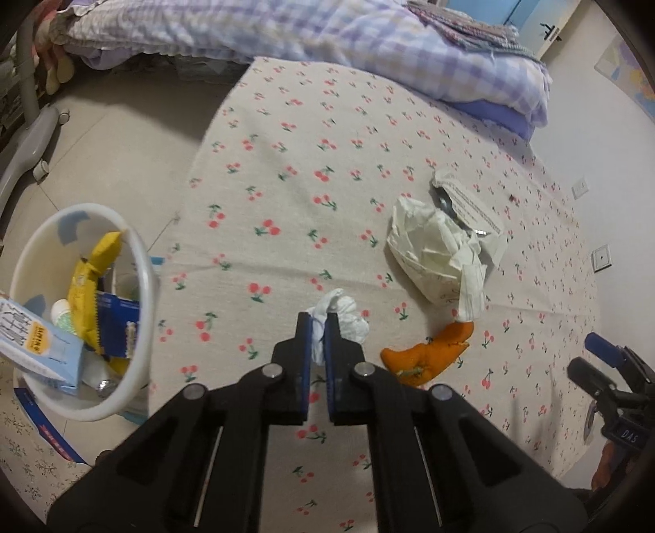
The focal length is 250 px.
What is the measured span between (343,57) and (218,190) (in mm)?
302

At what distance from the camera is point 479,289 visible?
126 millimetres

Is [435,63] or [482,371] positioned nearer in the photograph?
[482,371]

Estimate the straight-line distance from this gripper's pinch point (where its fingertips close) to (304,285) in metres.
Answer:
0.032

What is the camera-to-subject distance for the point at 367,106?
24.5cm

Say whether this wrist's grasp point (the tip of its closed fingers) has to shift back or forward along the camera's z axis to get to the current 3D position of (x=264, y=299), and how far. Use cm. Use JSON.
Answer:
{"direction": "forward", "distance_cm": 1.9}

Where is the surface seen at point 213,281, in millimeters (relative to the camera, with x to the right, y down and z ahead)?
(-67, 15, 151)

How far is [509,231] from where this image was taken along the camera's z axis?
9.01 inches

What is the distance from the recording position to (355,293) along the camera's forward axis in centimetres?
16.1

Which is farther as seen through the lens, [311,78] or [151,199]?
[151,199]

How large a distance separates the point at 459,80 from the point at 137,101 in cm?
93.9

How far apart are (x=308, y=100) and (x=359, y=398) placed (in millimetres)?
268

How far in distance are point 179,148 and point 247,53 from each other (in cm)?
32.3

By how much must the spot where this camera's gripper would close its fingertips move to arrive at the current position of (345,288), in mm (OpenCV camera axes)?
(18, -15, 30)

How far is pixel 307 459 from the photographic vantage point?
115 mm

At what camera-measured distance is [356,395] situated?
0.223 feet

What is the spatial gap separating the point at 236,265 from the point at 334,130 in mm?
155

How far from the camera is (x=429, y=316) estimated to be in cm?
16.7

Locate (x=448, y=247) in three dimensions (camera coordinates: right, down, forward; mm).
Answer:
(80, -6, 140)

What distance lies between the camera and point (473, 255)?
140 mm

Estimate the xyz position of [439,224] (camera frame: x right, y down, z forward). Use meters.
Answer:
(0.074, -0.021, 0.141)

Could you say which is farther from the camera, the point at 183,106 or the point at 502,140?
the point at 183,106

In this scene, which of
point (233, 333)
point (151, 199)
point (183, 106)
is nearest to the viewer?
point (233, 333)

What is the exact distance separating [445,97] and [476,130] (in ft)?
0.231

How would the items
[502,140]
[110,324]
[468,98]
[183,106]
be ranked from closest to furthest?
[110,324]
[468,98]
[502,140]
[183,106]

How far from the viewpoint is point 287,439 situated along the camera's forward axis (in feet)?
0.389

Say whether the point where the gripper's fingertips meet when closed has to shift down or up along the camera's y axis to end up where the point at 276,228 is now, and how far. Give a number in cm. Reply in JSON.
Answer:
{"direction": "up", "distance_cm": 5.5}
